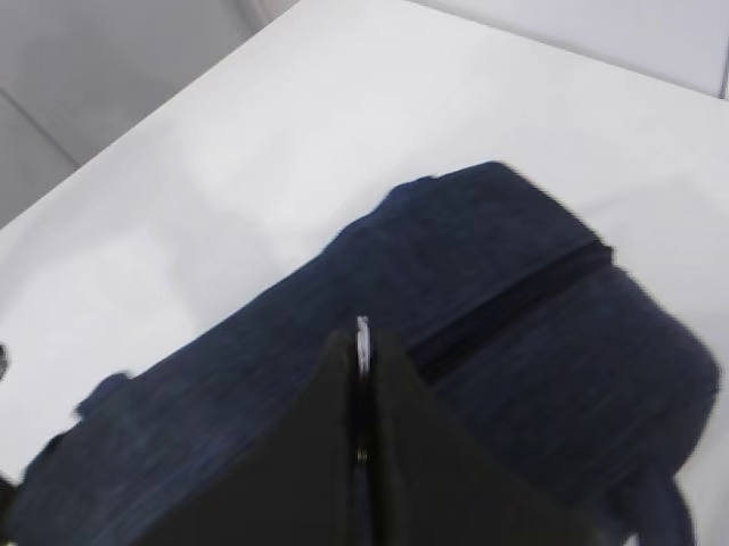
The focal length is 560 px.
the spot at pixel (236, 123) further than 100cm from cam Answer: Nope
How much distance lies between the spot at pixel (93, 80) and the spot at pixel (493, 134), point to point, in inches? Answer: 26.2in
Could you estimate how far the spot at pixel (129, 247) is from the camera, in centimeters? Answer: 56.8cm
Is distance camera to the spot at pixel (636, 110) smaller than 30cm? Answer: Nope
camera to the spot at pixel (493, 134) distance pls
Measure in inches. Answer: 19.1in
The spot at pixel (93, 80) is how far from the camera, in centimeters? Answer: 86.0cm
